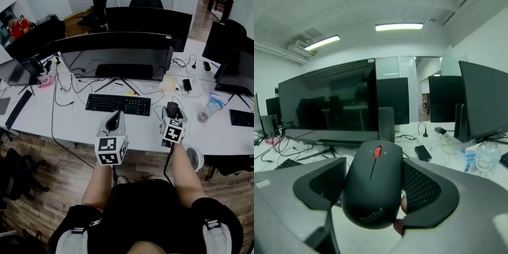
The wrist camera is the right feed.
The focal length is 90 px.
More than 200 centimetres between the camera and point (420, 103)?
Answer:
yes
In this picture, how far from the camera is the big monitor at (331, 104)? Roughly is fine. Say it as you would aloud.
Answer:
thirty-five centimetres
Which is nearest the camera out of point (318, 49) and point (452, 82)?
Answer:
point (452, 82)
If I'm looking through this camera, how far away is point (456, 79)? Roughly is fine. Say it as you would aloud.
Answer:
fifty-seven centimetres
